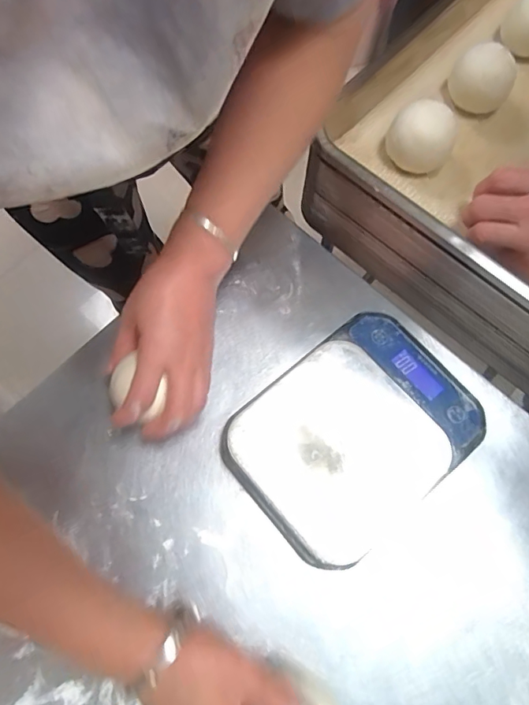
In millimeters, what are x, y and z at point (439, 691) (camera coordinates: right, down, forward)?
(135, 263, 368)

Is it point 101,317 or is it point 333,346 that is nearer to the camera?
point 333,346

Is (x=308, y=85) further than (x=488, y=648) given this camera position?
No

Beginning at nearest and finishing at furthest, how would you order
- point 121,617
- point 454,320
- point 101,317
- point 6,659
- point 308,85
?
1. point 121,617
2. point 308,85
3. point 6,659
4. point 454,320
5. point 101,317

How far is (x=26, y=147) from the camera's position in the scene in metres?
0.217

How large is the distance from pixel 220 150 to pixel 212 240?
0.065 metres

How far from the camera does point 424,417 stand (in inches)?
16.20

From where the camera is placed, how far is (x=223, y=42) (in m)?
0.220

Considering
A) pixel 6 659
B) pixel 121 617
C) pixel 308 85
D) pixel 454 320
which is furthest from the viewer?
pixel 454 320

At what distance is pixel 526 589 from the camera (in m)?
0.391

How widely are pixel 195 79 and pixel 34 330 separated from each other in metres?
1.053

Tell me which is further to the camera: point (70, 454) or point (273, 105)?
point (70, 454)

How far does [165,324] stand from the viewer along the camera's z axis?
1.210 feet

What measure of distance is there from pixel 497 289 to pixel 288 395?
19.6 centimetres

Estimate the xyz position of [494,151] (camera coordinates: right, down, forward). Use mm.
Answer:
(234, -204, 496)

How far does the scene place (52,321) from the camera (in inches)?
46.25

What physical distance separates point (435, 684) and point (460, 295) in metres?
0.323

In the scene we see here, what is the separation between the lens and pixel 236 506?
41.8 centimetres

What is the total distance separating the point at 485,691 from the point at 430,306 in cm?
33.0

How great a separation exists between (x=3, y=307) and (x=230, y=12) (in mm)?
1081

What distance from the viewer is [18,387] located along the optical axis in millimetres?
1088

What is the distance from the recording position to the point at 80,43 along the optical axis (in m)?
0.215

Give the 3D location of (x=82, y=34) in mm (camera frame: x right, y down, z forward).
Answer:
(-80, -139, 213)
